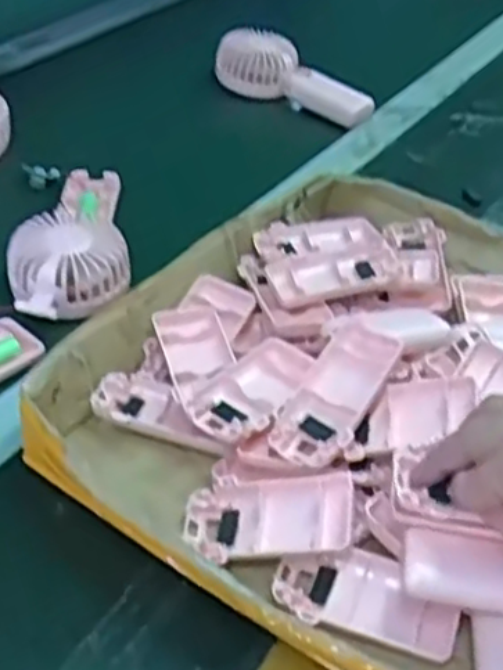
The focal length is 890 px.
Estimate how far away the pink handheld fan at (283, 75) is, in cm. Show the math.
Edges: (215, 54), (374, 103)
Physical span ≈ 17.1 cm
Span in the image = √((374 − 215)² + (103 − 54)²) = 166 px
Distance from the camera = focal length × physical span ÷ span in the image = 890 × 17.1 ÷ 166 = 91.7 cm
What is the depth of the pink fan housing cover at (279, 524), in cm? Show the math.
Edges: (183, 529), (354, 509)
Physical span ≈ 9.4 cm
Span in the image = √((354 − 183)² + (529 − 509)²) = 172 px
Distance from the camera = focal length × physical span ÷ span in the image = 890 × 9.4 ÷ 172 = 48.6 cm
